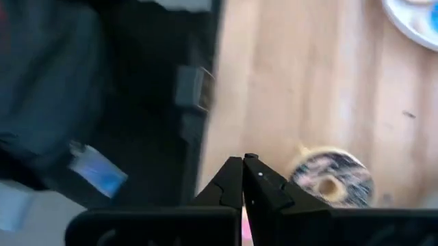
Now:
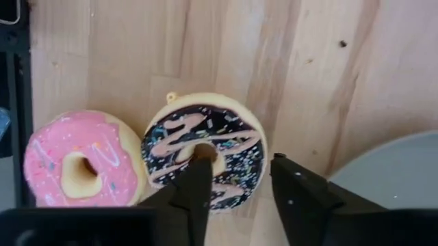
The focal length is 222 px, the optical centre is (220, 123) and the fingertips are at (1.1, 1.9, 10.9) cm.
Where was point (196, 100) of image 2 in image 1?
[322, 149]
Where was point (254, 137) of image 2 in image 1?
[366, 173]
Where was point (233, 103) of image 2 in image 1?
[345, 151]
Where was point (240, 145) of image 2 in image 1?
[358, 178]
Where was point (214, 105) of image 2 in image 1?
[335, 153]
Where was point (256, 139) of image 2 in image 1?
[368, 175]
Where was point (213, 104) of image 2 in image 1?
[334, 152]
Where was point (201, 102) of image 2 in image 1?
[326, 151]
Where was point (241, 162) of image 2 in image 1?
[360, 190]
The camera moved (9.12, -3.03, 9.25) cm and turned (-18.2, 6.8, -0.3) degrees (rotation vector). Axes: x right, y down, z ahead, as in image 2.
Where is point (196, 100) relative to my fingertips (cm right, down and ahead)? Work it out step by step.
Same point in image 1: (322, 149)
Lens distortion: small
Corrected for the turn = (322, 149) rotated by (18.2, -6.8, 0.3) degrees = (293, 79)
Shift in x = 293 − 196 = 97 px
Pixels from centre = 293 − 220 = 73 px
Depth = (focal length × move right − pixels from centre × move ahead) / shift = (222 × 9.12 − 73 × 9.25) / 97 = (2024.64 − 675.25) / 97 = 1349.39 / 97 = 13.9 cm
Right of the camera = (x − centre x) × depth / focal length = (196 − 220) × 13.9 / 222 = -1.5 cm
Down from the camera = (y − centre y) × depth / focal length = (100 − 123) × 13.9 / 222 = -1.4 cm
Offset = (right, down, depth) − fingertips = (-1.5, -1.4, 13.9) − (1.1, 1.9, 10.9) = (-2.6, -3.3, 3.0) cm
Would closing now pinch that exact spot? no
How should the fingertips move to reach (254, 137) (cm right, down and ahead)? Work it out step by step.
Same point in image 1: (366, 173)
Lens distortion: small
Corrected for the turn = (366, 173) rotated by (18.2, -6.8, 0.3) degrees = (328, 101)
Shift in x = 328 − 254 = 74 px
Pixels from centre = 328 − 220 = 108 px
Depth = (focal length × move right − pixels from centre × move ahead) / shift = (222 × 9.12 − 108 × 9.25) / 74 = (2024.64 − 999) / 74 = 1025.64 / 74 = 13.9 cm
Right of the camera = (x − centre x) × depth / focal length = (254 − 220) × 13.9 / 222 = 2.1 cm
Down from the camera = (y − centre y) × depth / focal length = (137 − 123) × 13.9 / 222 = 0.9 cm
Offset = (right, down, depth) − fingertips = (2.1, 0.9, 13.9) − (1.1, 1.9, 10.9) = (1.0, -1.0, 3.0) cm
Would closing now pinch that exact spot? no
